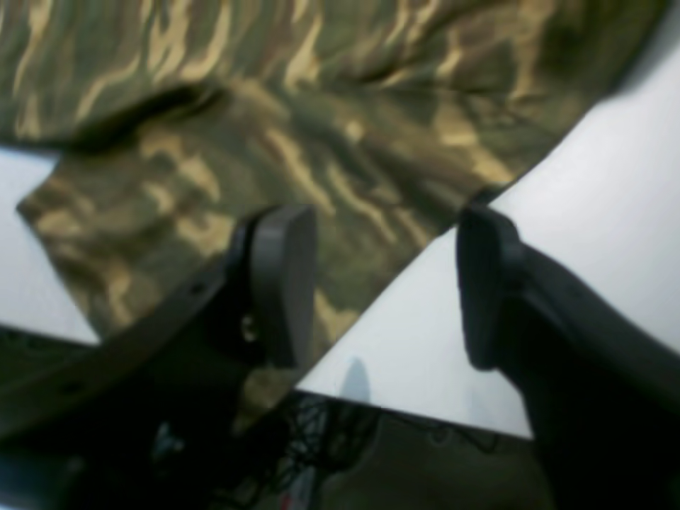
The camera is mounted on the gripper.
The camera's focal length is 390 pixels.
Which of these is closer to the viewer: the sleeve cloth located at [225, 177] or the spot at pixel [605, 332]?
The spot at pixel [605, 332]
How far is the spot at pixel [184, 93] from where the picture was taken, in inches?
9 inches
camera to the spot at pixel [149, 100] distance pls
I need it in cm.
23 centimetres
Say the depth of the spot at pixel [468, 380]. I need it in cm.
18 centimetres
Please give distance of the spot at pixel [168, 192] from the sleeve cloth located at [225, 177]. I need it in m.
0.03 metres
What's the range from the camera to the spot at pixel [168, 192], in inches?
9 inches
